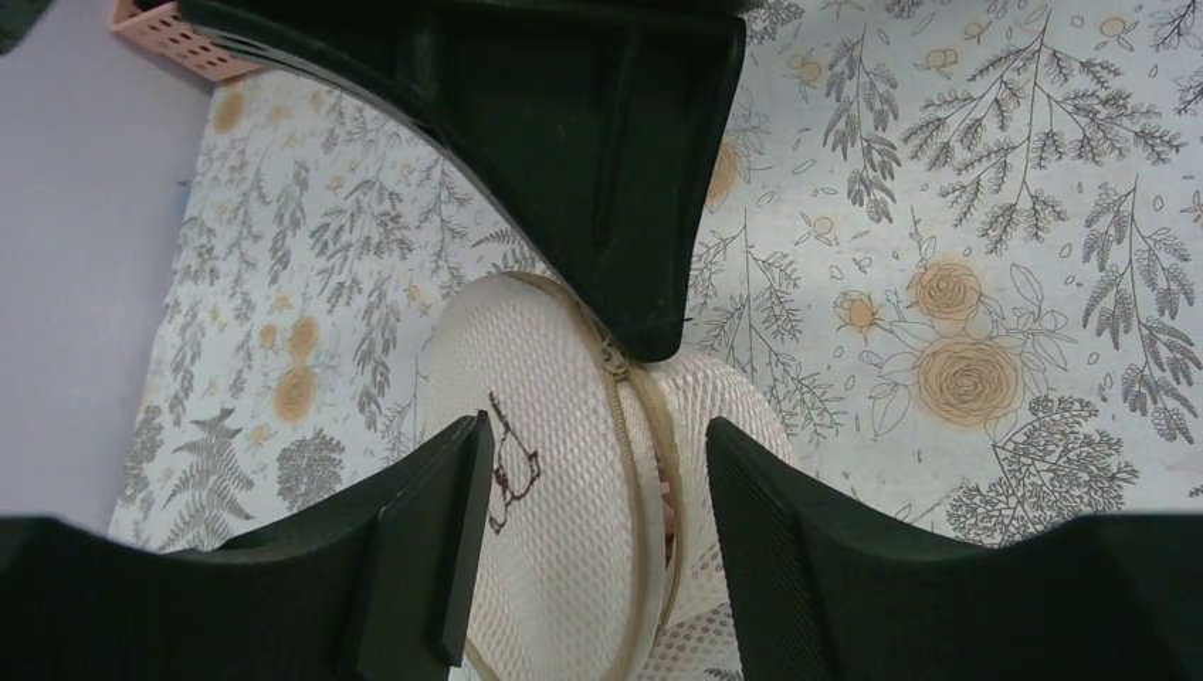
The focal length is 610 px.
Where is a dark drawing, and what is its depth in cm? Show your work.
Location: (1151, 254)
Endpoints: (1126, 192), (1150, 415)
Span in the image = √((1150 − 1126)² + (415 − 192)²) = 224 px
True span ≈ 9.4 cm
Distance = focal length × true span ÷ span in the image = 610 × 9.4 ÷ 224 = 25.6 cm
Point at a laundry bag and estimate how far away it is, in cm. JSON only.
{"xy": [599, 603], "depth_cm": 15.9}
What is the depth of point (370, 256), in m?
0.43
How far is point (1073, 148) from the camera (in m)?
0.27
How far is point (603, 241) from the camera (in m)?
0.14
